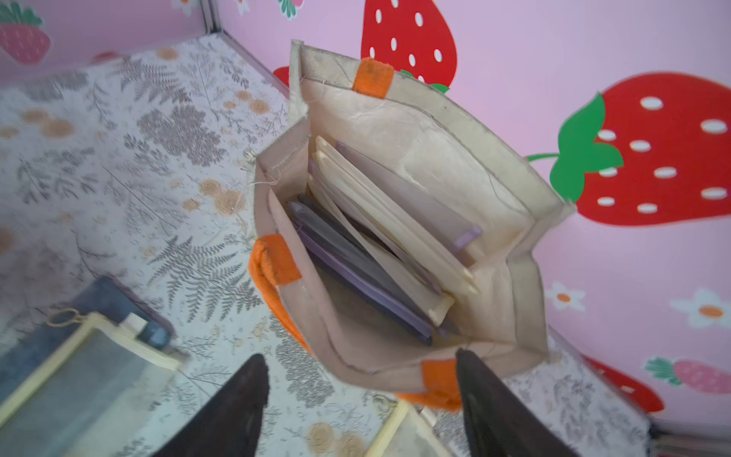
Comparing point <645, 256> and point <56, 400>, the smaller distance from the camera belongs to point <56, 400>.
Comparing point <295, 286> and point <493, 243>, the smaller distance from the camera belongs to point <295, 286>.
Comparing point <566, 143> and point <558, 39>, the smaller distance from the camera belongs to point <558, 39>.
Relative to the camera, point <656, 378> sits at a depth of 41 centimetres.
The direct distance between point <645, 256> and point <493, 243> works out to 20 centimetres.
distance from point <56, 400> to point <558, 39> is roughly 64 centimetres
